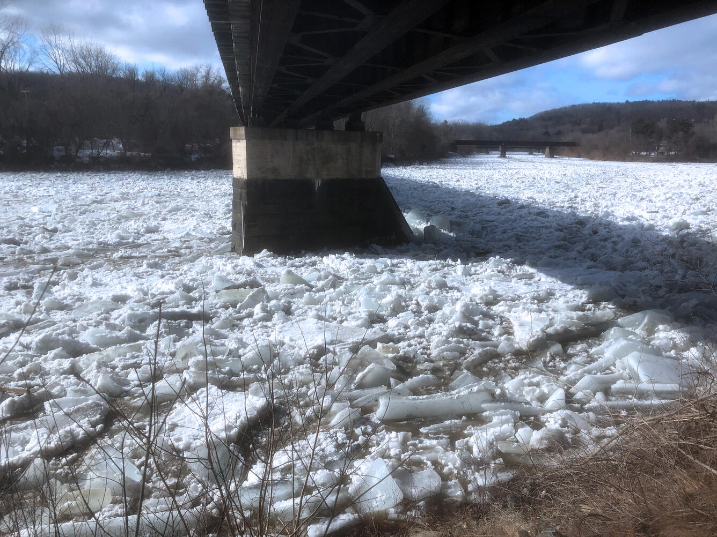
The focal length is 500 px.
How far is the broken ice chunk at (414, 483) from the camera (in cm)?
384.0
